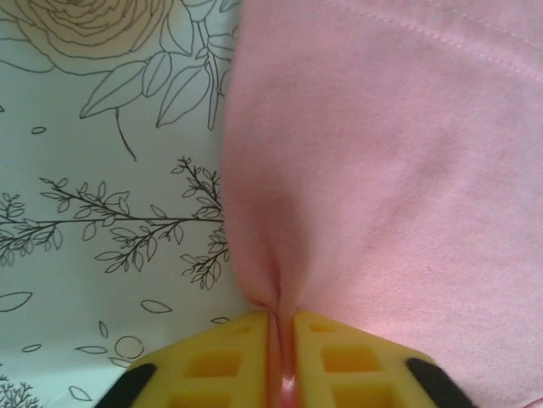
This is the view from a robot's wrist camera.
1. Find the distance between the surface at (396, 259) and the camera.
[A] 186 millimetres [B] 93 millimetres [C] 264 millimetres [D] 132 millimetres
[B] 93 millimetres
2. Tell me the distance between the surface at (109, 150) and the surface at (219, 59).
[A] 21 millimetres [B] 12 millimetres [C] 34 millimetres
[C] 34 millimetres
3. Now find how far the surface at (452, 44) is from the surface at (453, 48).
1 millimetre
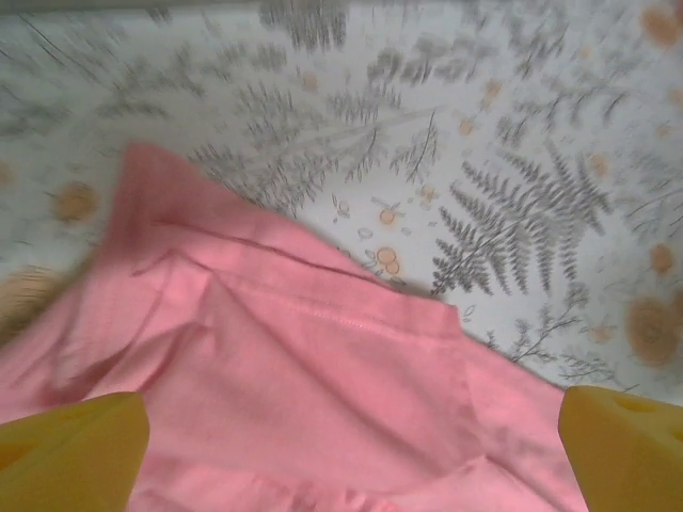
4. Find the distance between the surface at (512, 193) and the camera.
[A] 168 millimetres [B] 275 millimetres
[B] 275 millimetres
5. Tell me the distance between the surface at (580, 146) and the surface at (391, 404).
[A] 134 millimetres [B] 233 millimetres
[B] 233 millimetres
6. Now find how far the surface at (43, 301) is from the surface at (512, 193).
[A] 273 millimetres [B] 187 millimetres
[A] 273 millimetres
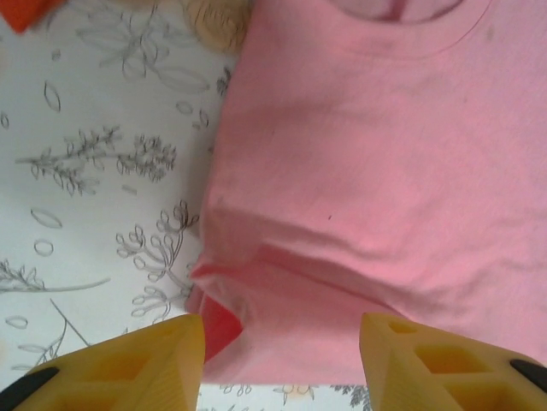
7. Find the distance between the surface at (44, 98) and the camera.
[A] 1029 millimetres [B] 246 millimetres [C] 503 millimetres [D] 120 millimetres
[D] 120 millimetres
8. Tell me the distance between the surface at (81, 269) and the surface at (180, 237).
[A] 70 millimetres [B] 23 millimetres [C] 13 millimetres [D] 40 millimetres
[D] 40 millimetres
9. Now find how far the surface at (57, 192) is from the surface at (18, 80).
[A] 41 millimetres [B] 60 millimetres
[A] 41 millimetres
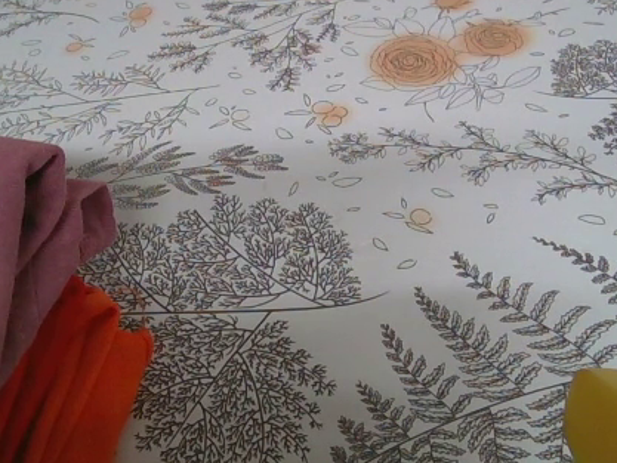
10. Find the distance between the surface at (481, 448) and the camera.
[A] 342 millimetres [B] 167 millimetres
[B] 167 millimetres
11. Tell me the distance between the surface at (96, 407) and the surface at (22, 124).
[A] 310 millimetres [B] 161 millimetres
[B] 161 millimetres
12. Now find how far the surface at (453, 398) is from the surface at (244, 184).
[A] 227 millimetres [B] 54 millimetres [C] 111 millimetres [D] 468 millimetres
[C] 111 millimetres
